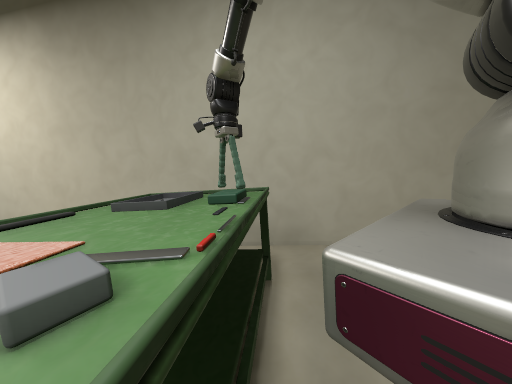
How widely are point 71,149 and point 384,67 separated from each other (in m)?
4.48

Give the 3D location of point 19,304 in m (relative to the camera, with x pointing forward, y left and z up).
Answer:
(0.204, 0.264, -0.126)

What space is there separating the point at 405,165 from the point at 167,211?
261.8 cm

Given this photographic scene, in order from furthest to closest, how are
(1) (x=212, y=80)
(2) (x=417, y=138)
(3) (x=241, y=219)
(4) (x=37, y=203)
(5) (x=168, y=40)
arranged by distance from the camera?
1. (4) (x=37, y=203)
2. (5) (x=168, y=40)
3. (2) (x=417, y=138)
4. (3) (x=241, y=219)
5. (1) (x=212, y=80)

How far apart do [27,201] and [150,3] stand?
144.72 inches

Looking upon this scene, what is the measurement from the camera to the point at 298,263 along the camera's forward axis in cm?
202.6

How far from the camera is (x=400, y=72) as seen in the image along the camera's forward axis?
2.10 meters

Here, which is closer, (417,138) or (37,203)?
(417,138)

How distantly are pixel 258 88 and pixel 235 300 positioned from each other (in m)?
2.35

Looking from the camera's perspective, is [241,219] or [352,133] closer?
[241,219]

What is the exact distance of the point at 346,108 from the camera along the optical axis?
7.305 feet

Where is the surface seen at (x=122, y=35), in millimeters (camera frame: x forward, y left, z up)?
(2520, 1836, 2152)

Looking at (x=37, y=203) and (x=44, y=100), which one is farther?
(x=37, y=203)

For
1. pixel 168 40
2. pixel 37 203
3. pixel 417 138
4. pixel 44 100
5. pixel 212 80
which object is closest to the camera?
pixel 212 80

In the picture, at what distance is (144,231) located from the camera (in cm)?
62.7

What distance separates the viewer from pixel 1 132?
118.13 inches

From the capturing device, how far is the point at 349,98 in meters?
2.21

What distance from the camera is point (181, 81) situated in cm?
247.7

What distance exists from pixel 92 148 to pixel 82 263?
3.43 metres

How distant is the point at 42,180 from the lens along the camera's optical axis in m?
3.00

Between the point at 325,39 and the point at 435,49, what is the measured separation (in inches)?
47.05

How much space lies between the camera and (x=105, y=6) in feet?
8.22

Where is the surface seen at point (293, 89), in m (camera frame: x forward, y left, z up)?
(2.287, -0.468, 1.279)
